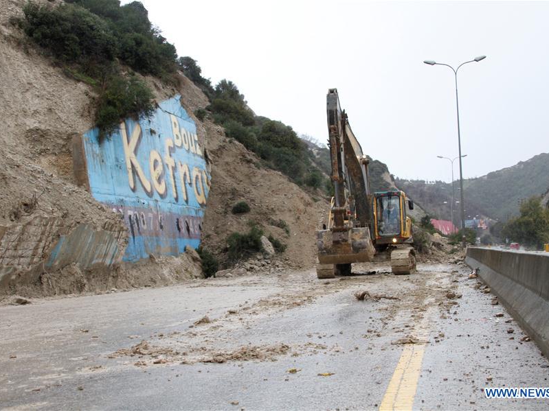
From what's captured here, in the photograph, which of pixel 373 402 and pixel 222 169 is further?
pixel 222 169

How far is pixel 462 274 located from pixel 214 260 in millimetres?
17838

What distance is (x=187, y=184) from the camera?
38.9 meters

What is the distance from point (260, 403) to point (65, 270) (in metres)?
18.0

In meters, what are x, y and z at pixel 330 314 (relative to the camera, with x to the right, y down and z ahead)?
(1.00, 1.93, 10.66)

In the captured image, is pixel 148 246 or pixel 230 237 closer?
pixel 148 246

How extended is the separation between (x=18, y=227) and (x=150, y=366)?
45.7ft

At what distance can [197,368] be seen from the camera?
6.53m

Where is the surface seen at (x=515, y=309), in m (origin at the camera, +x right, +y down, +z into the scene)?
(3.47, 1.49, 8.65)

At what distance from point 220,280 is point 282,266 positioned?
8.86m

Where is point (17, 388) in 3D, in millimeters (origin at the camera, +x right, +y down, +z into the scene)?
(-2442, 1744, 5780)

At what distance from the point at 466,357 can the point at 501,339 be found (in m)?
1.23

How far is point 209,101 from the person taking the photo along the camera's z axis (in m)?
59.4

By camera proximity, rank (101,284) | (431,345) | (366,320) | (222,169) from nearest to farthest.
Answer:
(431,345), (366,320), (101,284), (222,169)

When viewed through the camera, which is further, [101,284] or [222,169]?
[222,169]

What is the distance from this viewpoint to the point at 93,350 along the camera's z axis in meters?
7.86

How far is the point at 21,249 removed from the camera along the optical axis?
19.1 m

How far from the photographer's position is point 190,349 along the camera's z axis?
25.4ft

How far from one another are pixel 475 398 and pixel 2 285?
1683 cm

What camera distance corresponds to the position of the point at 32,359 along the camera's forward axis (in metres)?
7.23

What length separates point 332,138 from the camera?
19863 mm

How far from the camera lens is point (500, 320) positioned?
29.3 feet

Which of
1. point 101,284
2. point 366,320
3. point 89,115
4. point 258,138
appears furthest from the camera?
point 258,138
